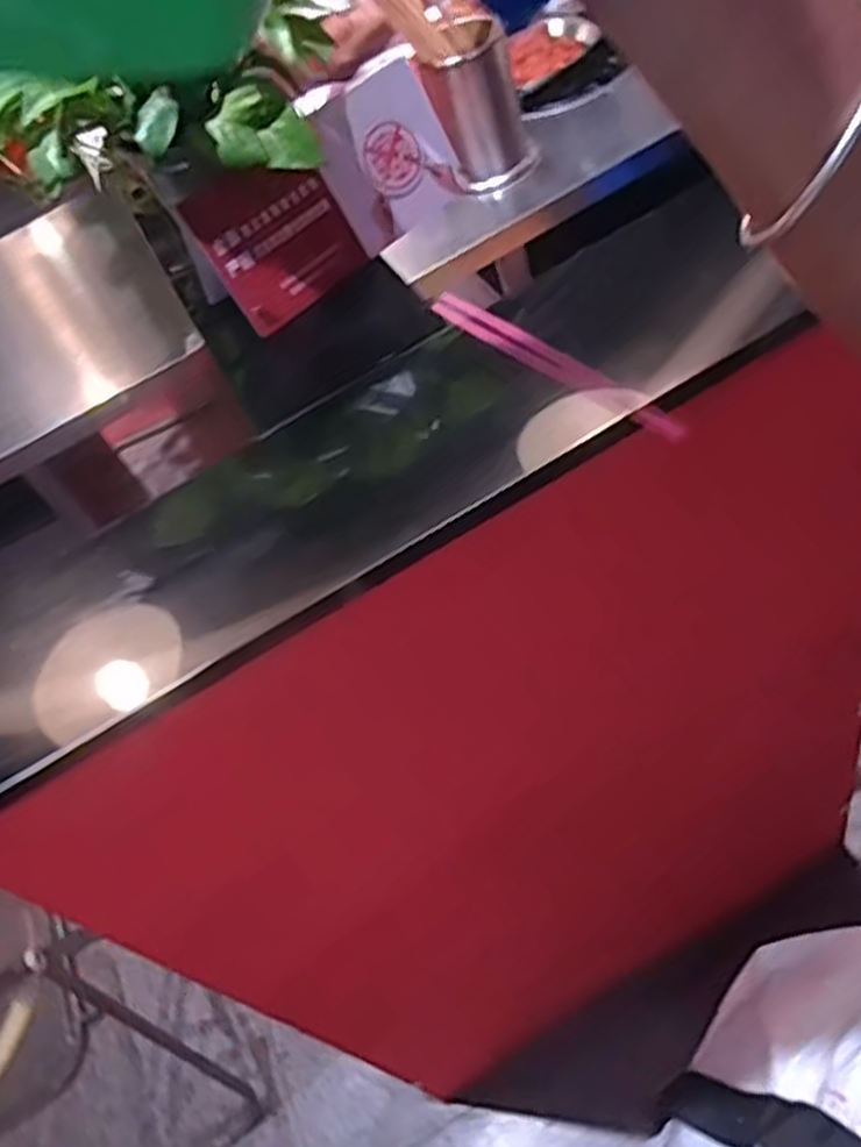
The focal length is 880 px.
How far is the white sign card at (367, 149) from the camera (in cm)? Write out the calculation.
Endpoints: (359, 68), (432, 221)
Actual size ~ 12.0 cm
Size in the image = sqrt((432 - 359)**2 + (221 - 68)**2) = 170 px
Depth = focal length * actual size / size in the image = 880 * 12.0 / 170 = 62.1 cm
